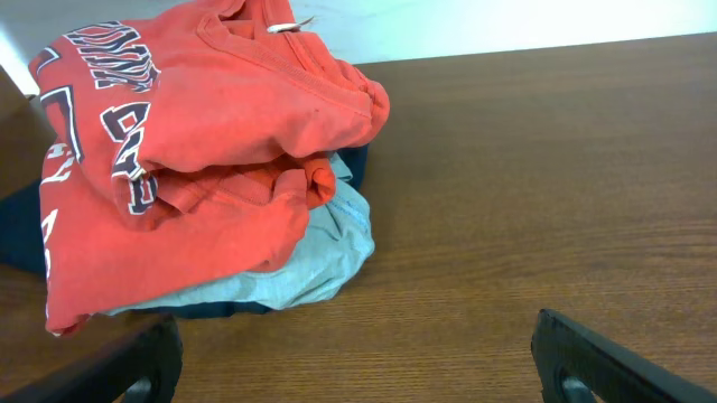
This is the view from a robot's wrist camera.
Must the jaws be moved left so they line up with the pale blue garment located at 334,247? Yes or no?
yes
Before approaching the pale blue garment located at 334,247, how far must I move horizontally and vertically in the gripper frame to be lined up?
0.7 inches left, 2.7 inches down
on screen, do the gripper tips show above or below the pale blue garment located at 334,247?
below
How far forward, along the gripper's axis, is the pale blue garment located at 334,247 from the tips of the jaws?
5.6 inches
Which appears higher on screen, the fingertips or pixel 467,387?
the fingertips
